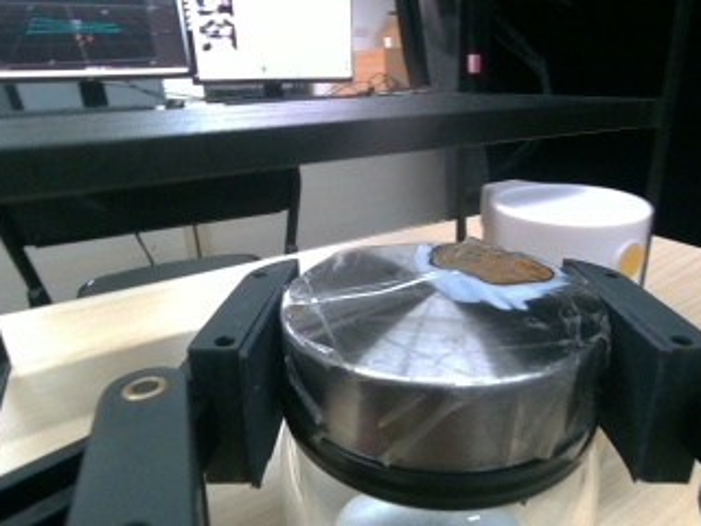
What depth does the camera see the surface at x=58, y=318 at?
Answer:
around 46.8 cm
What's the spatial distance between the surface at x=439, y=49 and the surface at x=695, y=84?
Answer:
around 73.8 cm
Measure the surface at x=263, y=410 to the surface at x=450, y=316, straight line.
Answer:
around 3.4 cm
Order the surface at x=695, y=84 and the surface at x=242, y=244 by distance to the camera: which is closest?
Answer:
the surface at x=695, y=84
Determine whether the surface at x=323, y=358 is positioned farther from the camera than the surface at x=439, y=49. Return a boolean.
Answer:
false
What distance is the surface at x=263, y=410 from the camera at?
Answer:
around 7.9 cm
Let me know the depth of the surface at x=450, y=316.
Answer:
around 7.7 cm
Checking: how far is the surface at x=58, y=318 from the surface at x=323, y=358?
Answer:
around 48.4 cm
